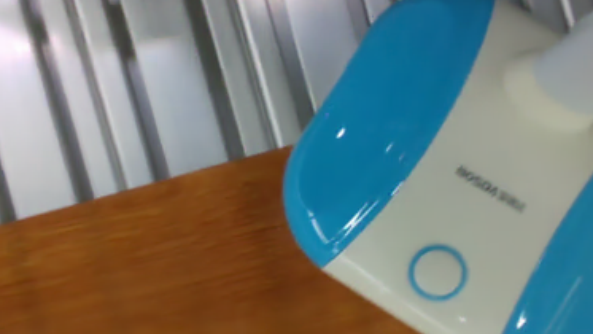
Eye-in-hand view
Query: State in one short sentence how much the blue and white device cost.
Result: I can't tell its price from the photo.
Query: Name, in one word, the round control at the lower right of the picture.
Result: Button
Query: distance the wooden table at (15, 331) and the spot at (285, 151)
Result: I get 153 mm.
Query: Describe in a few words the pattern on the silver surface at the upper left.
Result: Parallel ridges and grooves
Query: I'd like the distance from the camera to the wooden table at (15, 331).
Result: 336 mm or so.
